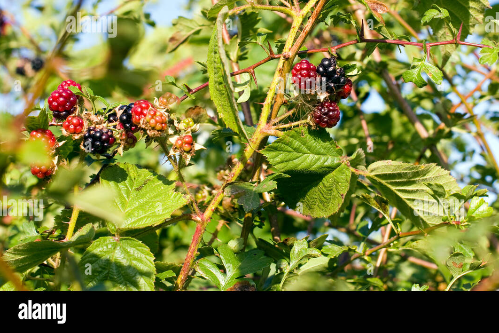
The spot at (458,15): less than 7 inches from camera? Answer: Nope.
How far from the camera would you say the cluster of blackberries at pixel (322,85) is? (in inches) Roughly is fine. Tell me briefly. Answer: Around 13 inches.
The ripe black blackberry at pixel (331,75) to the cluster of unripe berries at pixel (110,125), how far? (in inches) Roughly is fine. Answer in a sentence. Answer: I get 5 inches.
Depth estimate for the cluster of unripe berries at pixel (110,125), please. (in inches) Roughly is fine. Answer in a sentence. Answer: That's 13 inches.
What distance is there between the cluster of blackberries at pixel (322,85) and the green leaf at pixel (222,80)? (in inches) Roughly is fine. Answer in a sentence. Answer: The distance is about 2 inches.
